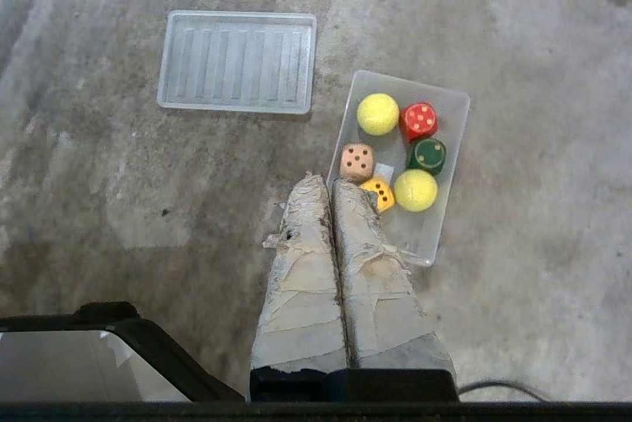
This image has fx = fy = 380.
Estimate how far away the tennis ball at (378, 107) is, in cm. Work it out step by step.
Actual span ~ 6.5 cm
Opposite edges: (378, 93), (378, 135)
Span in the image = 135 - 93 = 42 px
Depth = focal length * actual span / span in the image = 380 * 6.5 / 42 = 58.8 cm
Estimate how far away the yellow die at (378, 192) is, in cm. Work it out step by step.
Actual span ~ 5.3 cm
Opposite edges: (369, 179), (390, 207)
Span in the image = sqrt((390 - 369)**2 + (207 - 179)**2) = 35 px
Depth = focal length * actual span / span in the image = 380 * 5.3 / 35 = 57.5 cm
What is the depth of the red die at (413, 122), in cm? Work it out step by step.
Actual span ~ 5.6 cm
Opposite edges: (399, 126), (435, 116)
Span in the image = sqrt((435 - 399)**2 + (126 - 116)**2) = 37 px
Depth = focal length * actual span / span in the image = 380 * 5.6 / 37 = 57.5 cm
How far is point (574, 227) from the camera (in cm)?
60.7
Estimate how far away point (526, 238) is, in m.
0.61
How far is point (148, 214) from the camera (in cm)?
66.2
